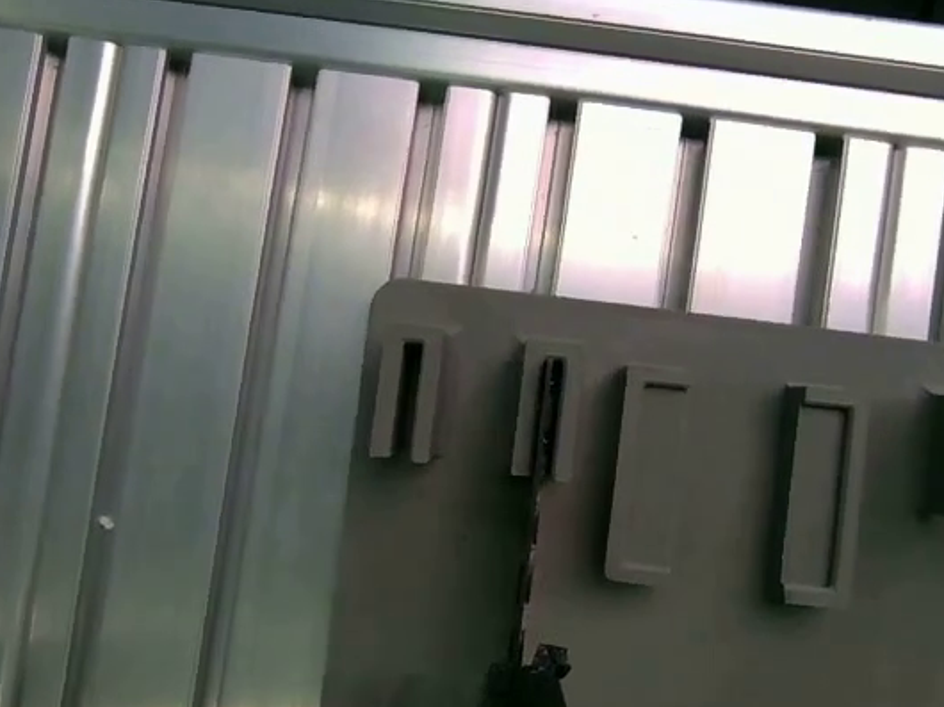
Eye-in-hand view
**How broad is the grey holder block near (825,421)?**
2.1 centimetres

